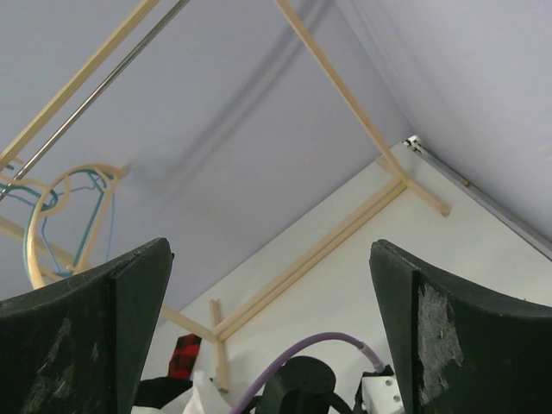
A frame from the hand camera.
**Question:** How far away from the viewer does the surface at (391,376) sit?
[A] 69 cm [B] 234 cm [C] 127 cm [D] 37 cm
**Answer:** [D] 37 cm

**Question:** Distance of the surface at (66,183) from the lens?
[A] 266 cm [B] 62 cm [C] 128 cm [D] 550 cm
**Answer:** [B] 62 cm

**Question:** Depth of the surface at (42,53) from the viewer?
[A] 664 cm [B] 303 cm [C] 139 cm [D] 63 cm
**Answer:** [D] 63 cm

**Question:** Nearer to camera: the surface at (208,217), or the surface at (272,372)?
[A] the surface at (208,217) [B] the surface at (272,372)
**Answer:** [B] the surface at (272,372)

